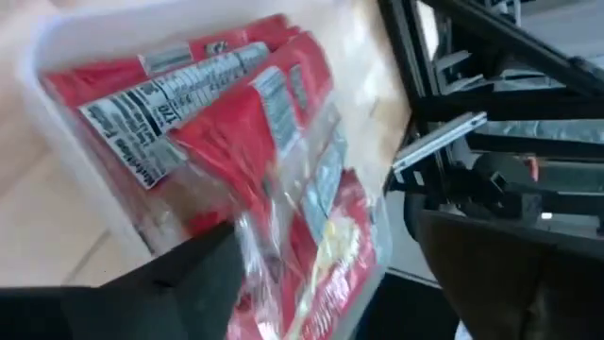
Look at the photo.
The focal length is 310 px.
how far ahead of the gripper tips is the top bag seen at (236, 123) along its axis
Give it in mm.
approx. 44 millimeters
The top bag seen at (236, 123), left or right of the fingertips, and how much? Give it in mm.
left: 42 millimeters
